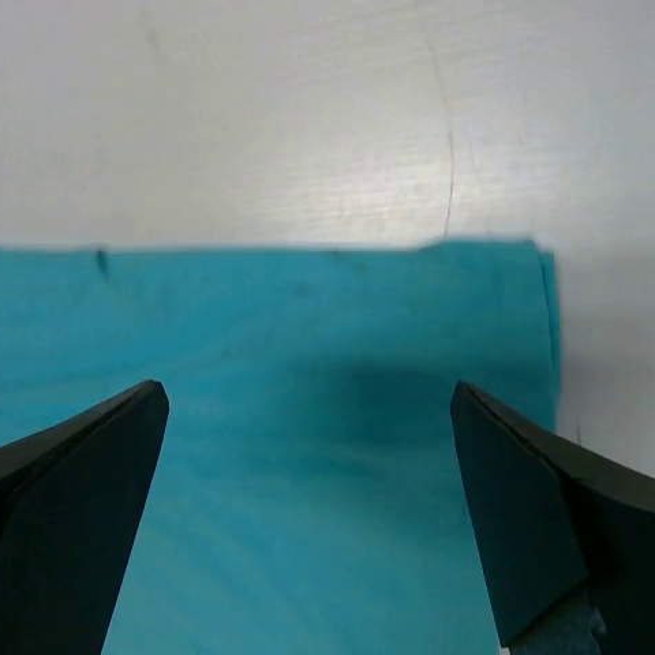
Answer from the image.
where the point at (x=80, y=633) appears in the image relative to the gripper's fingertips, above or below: Below.
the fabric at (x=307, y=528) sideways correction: Left: 0.5 cm.
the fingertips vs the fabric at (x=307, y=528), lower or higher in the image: Higher.
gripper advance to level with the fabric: 1.0 cm.
